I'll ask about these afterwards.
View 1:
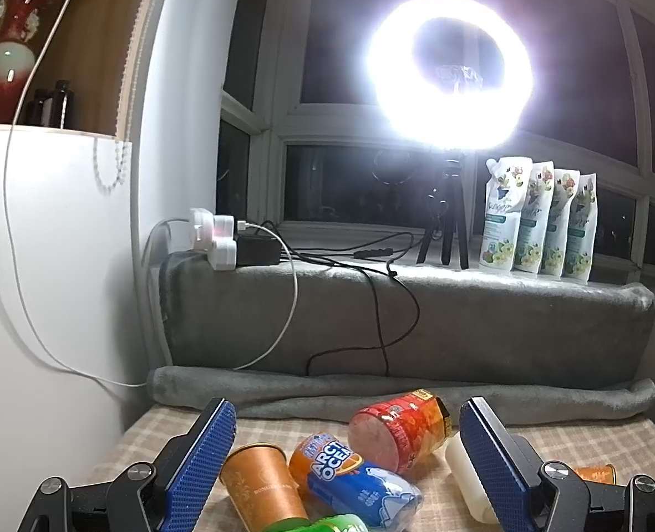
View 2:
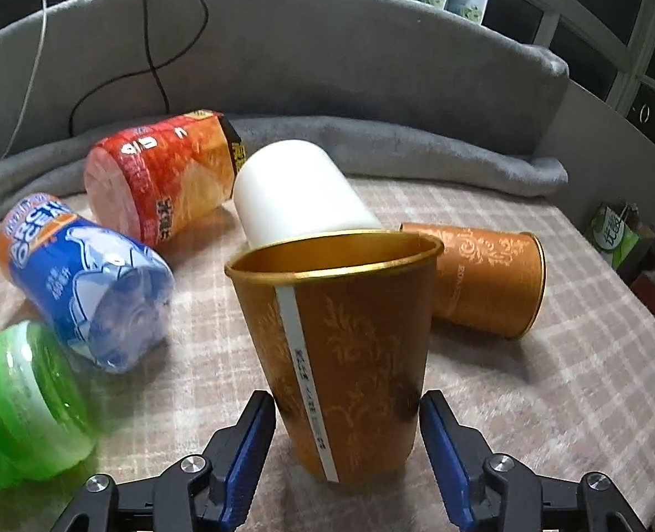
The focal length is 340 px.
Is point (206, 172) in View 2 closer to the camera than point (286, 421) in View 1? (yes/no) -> yes
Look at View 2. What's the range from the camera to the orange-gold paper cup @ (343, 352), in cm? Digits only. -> 8.4
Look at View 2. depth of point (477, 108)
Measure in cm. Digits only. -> 36.1
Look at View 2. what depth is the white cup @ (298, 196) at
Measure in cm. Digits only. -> 17.1
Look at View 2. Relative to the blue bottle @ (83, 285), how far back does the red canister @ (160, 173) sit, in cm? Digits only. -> 6.1
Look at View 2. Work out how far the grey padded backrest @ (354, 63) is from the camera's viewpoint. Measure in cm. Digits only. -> 30.0
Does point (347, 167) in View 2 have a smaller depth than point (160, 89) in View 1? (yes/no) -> yes
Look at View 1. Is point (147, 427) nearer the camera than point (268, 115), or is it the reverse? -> point (147, 427)
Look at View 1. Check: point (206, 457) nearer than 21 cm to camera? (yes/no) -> yes
